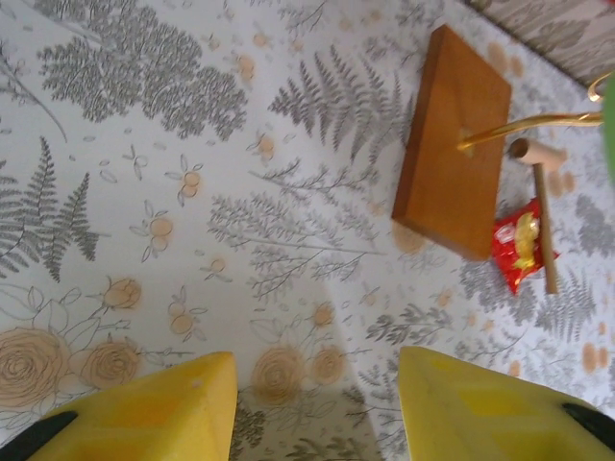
- Quick one: lateral offset from the jaws to the small red packet at (519,241)?
[A] 0.22m to the right [B] 0.22m to the left
- [A]
- Along the direction of approach, how far does the brown wooden block at (452,144) lie ahead of the tips?
[A] 0.29m [B] 0.14m
- [A]
- Left or right of the gripper: the brown wooden block at (452,144)?
[A] left [B] right
- [B]
- how far ahead of the gripper tips is the small red packet at (519,241) along its axis
[A] 0.18m [B] 0.43m [C] 0.12m [D] 0.28m
- [D]
